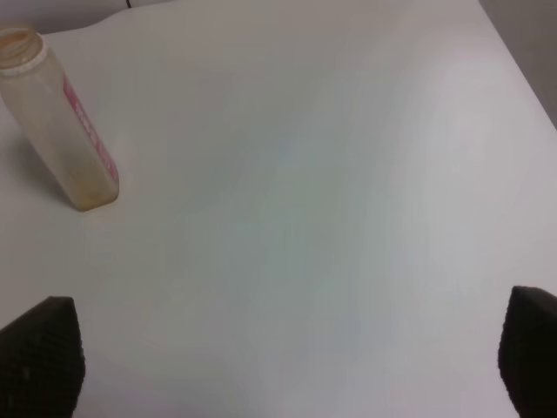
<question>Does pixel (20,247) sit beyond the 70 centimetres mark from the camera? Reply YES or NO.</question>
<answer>NO</answer>
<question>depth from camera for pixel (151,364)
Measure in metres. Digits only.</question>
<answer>0.352</answer>
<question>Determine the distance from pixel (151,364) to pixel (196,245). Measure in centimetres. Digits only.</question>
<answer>9.6</answer>
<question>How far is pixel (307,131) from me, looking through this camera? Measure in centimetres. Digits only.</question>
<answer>47.8</answer>
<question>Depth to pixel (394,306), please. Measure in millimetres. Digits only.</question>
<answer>367</answer>
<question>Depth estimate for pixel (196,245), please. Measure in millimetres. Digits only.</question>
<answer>409</answer>
